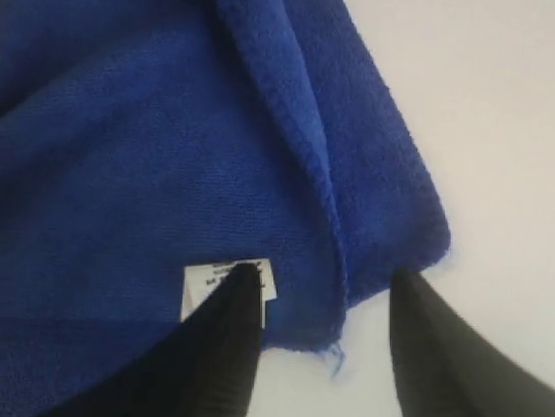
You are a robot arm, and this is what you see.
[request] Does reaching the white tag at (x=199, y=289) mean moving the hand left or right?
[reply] left
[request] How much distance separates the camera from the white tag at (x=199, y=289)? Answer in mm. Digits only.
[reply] 155
